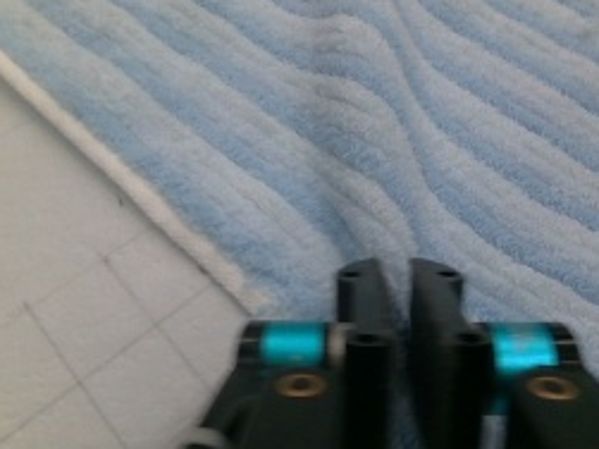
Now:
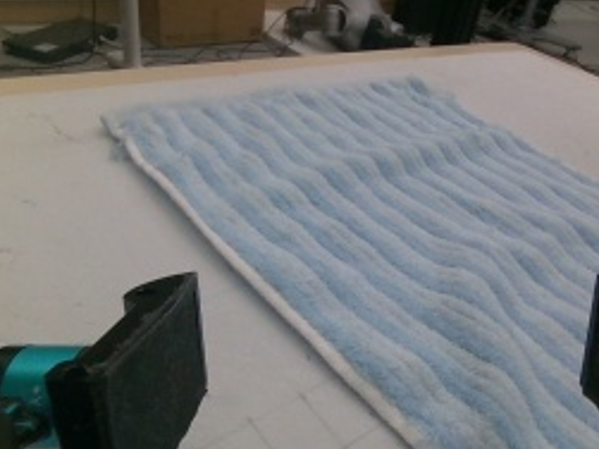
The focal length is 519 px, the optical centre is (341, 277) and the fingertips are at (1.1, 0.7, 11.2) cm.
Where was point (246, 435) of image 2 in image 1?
[19, 328]
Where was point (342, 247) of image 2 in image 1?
[185, 32]
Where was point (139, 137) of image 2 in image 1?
out of view
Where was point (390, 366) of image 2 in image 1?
[228, 208]
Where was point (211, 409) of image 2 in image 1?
out of view
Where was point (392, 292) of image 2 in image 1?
[252, 88]
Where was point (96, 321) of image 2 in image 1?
out of view
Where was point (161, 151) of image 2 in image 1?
out of view
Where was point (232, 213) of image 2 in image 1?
[28, 12]
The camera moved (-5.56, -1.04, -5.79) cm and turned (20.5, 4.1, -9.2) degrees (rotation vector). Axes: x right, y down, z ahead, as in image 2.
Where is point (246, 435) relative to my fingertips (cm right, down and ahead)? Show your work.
Match in image 1: (19, 328)
Lens distortion: small
With the camera's turn undone = (19, 328) rotated by (-20.5, -4.1, 9.2) degrees = (-88, 472)
Parallax in x = -88 - 246 = -334 px
Pixels from centre = -88 - 341 = -429 px
Depth = (focal length × move right - pixels from centre × move ahead) / parallax = (519 × (-5.56) - (-429) × (-5.79)) / (-334) = (-2885.64 - 2483.91) / (-334) = -5369.55 / (-334) = 16.1 cm
Right of the camera = (x - centre x) × depth / focal length = (246 - 341) × 16.1 / 519 = -2.9 cm
Down from the camera = (y - centre y) × depth / focal length = (435 - 277) × 16.1 / 519 = 4.9 cm
Offset = (right, down, depth) - fingertips = (-2.9, 4.9, 16.1) - (1.1, 0.7, 11.2) = (-4.0, 4.2, 4.9) cm
Is that point where the fingertips would close? no
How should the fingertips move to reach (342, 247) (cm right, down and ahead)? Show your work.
Match in image 1: (185, 32)
Lens distortion: small
With the camera's turn undone = (185, 32) rotated by (-20.5, -4.1, 9.2) degrees = (186, 208)
Parallax in x = 186 - 342 = -156 px
Pixels from centre = 186 - 341 = -155 px
Depth = (focal length × move right - pixels from centre × move ahead) / parallax = (519 × (-5.56) - (-155) × (-5.79)) / (-156) = (-2885.64 - 897.45) / (-156) = -3783.09 / (-156) = 24.3 cm
Right of the camera = (x - centre x) × depth / focal length = (342 - 341) × 24.3 / 519 = 0.0 cm
Down from the camera = (y - centre y) × depth / focal length = (247 - 277) × 24.3 / 519 = -1.4 cm
Offset = (right, down, depth) - fingertips = (0.0, -1.4, 24.3) - (1.1, 0.7, 11.2) = (-1.1, -2.1, 13.1) cm
Is that point where the fingertips would close? no
